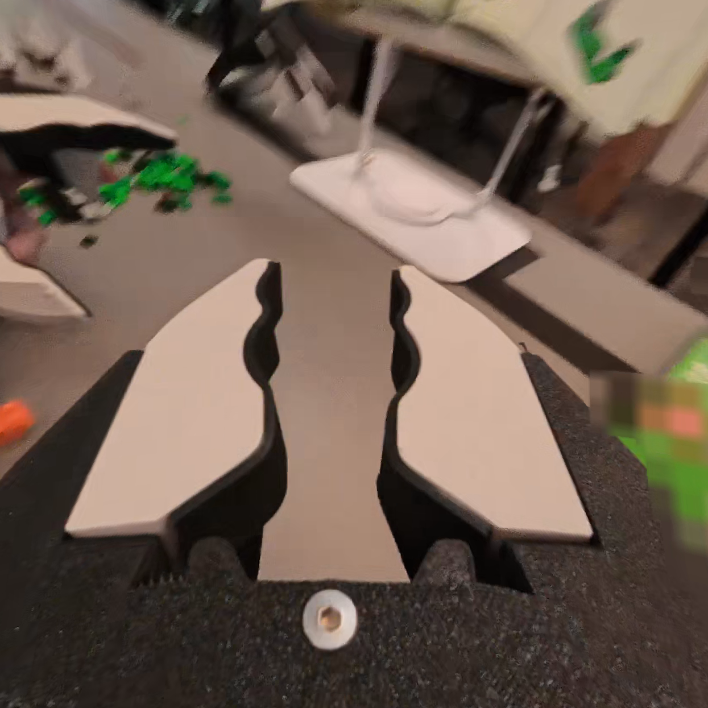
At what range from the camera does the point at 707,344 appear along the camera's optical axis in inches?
10.79

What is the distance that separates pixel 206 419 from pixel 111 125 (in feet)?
0.701

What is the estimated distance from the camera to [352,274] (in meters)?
0.376

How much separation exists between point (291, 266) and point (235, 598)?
0.329m

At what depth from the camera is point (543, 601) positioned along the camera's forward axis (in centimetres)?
5.9

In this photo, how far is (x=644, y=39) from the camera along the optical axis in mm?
306

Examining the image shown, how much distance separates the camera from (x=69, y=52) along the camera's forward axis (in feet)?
1.804

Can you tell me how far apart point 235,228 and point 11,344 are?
0.190 metres

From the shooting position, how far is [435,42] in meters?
0.340

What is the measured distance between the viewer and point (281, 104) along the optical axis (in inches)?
21.26

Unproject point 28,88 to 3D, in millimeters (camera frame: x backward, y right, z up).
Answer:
(-214, -168, 137)

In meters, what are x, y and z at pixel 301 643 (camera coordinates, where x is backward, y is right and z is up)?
(-0.051, -0.006, -0.029)

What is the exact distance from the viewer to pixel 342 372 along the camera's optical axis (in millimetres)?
301

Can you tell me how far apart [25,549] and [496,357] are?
8.2 cm

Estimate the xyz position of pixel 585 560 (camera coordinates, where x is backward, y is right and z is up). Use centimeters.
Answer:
(-6.4, 2.9, -2.6)

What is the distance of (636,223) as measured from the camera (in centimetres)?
247.6
